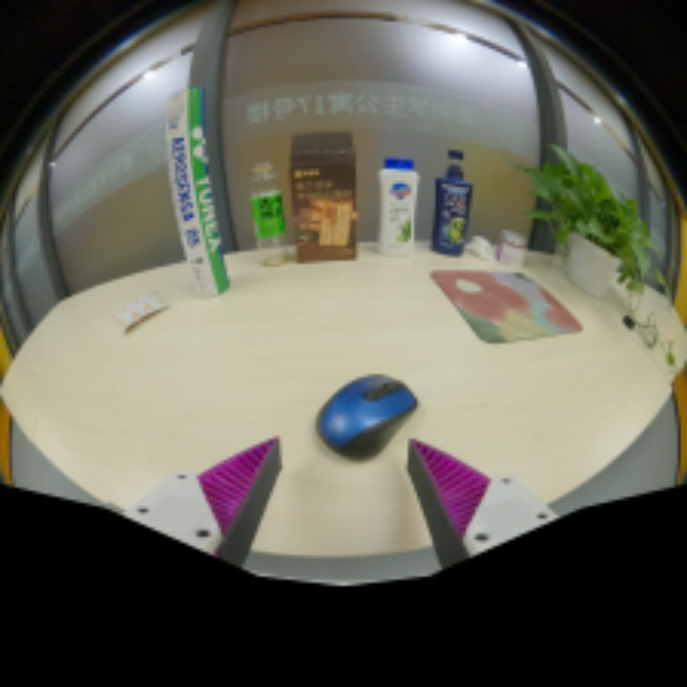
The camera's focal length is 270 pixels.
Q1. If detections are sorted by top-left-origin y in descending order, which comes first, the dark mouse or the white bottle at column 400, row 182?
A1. The dark mouse

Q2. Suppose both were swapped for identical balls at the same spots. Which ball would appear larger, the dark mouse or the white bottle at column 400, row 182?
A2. The dark mouse

